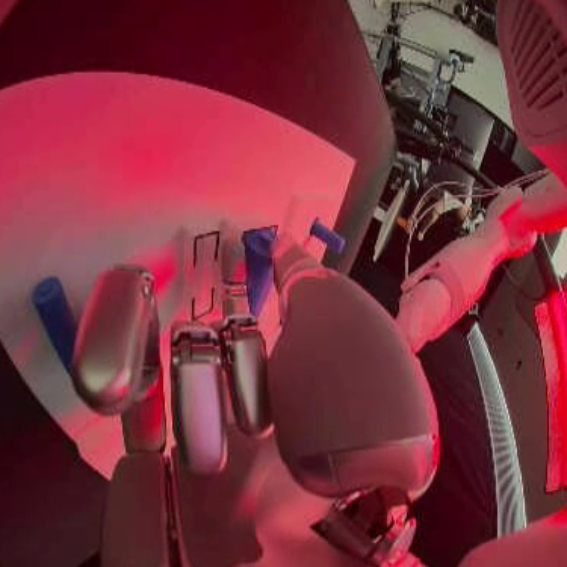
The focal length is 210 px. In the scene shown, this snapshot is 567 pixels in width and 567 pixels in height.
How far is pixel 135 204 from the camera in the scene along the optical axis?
8.3 cm

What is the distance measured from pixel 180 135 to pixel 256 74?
59mm

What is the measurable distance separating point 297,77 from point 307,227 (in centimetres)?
14.3

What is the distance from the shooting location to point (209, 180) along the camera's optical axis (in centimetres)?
11.5

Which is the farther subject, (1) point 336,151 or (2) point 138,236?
(1) point 336,151

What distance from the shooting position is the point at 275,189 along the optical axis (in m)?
0.171

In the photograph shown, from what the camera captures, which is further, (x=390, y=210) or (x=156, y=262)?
(x=390, y=210)

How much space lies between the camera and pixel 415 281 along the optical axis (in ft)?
1.175

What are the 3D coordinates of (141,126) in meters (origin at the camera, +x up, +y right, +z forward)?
(0.058, -0.063, 0.069)

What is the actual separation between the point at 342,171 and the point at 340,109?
0.271ft

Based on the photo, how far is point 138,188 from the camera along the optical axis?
0.081m

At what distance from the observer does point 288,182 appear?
0.180 meters

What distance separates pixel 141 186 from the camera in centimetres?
8.2

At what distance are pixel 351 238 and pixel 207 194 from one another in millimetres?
454

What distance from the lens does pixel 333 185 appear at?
0.875 ft

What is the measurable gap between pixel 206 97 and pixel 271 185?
0.272ft

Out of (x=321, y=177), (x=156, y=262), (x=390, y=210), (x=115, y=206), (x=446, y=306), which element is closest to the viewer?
(x=115, y=206)

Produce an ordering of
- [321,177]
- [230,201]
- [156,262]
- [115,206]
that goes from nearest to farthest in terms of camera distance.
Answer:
[115,206]
[156,262]
[230,201]
[321,177]

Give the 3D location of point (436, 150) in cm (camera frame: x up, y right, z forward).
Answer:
(32.1, 45.2, 46.4)

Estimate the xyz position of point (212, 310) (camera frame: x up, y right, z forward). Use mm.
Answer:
(-17, -56, 153)

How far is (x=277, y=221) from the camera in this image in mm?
193

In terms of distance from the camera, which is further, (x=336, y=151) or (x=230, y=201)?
(x=336, y=151)

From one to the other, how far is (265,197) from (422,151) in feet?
2.064
